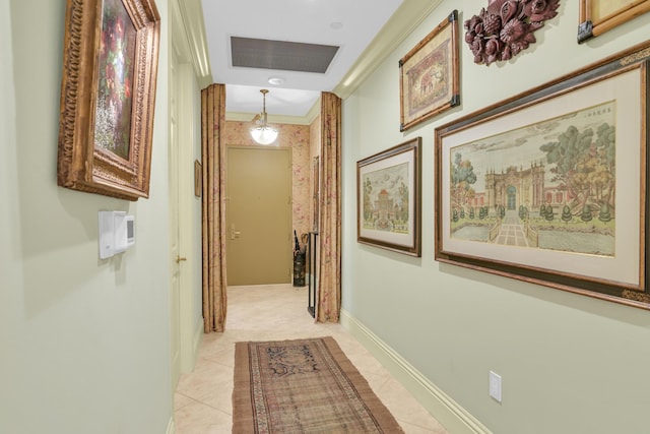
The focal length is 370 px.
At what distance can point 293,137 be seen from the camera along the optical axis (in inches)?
234

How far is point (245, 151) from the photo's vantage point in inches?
228

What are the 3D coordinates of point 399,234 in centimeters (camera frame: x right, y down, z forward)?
(53, 12, 264)

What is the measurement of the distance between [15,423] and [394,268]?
2419 millimetres

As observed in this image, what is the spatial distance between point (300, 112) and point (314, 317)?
3051 millimetres

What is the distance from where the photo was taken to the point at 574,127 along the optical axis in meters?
1.30

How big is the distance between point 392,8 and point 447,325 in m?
1.94

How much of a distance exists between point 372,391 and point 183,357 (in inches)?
55.3

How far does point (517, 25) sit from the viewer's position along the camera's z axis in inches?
60.0

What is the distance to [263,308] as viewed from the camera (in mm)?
4574

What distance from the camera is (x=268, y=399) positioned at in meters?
2.39

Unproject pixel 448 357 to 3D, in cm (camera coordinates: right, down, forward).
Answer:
(68, 78, 207)

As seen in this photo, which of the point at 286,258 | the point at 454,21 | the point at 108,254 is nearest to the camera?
the point at 108,254

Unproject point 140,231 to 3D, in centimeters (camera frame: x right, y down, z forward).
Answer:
(-65, 5, 132)

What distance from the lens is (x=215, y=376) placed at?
2721mm

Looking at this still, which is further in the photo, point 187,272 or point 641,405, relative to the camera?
point 187,272

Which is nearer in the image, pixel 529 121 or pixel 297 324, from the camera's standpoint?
pixel 529 121

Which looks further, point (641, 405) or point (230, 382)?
point (230, 382)

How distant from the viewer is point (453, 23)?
6.42 feet

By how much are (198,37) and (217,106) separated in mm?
1029

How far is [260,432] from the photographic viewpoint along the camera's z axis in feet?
6.71

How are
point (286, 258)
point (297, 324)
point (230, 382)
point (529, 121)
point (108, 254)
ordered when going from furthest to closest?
point (286, 258), point (297, 324), point (230, 382), point (529, 121), point (108, 254)

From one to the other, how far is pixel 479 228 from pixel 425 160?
27.2 inches
